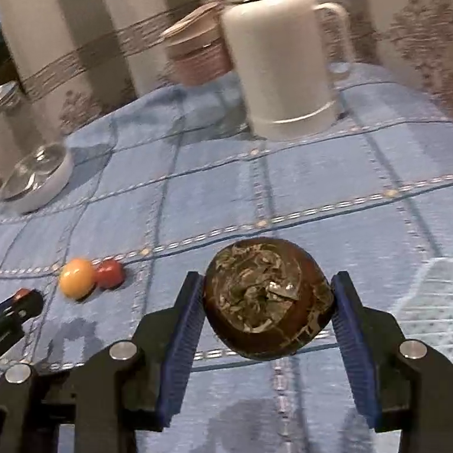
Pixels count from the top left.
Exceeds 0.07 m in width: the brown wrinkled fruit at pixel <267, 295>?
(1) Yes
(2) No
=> 2
